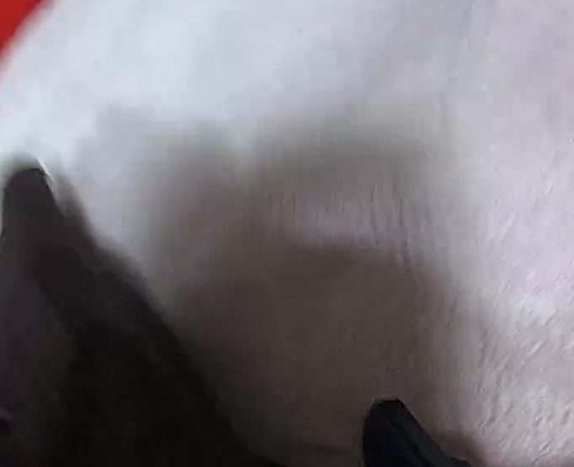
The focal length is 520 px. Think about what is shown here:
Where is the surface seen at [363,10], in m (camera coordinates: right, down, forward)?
(0.028, -0.072, 0.158)

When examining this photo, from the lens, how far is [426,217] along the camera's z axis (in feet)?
0.420

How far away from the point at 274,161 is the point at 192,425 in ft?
0.267

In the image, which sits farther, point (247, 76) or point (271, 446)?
point (247, 76)

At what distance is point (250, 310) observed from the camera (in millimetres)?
146

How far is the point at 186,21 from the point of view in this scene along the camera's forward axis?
20.8cm

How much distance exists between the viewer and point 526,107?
4.75 inches

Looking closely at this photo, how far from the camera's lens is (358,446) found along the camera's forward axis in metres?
0.118

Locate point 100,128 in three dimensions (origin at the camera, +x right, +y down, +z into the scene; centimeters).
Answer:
(-8.1, -4.8, 21.7)

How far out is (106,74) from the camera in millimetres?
229

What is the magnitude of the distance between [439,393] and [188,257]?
89 mm

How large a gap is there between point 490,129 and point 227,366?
9.6 centimetres

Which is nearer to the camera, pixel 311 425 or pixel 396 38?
pixel 311 425

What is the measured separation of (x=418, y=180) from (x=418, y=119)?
17 millimetres

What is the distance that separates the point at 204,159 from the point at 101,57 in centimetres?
10.8

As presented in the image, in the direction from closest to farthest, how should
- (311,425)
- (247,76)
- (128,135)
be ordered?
(311,425)
(247,76)
(128,135)

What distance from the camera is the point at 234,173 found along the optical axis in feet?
0.544

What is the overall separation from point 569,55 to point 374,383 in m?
0.098

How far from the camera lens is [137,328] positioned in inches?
6.25

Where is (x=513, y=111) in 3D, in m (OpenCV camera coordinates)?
(0.060, -0.031, 0.122)

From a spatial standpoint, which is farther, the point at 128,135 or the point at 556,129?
the point at 128,135

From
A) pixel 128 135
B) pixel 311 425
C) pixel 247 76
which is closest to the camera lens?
pixel 311 425

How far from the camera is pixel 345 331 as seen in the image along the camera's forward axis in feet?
0.427
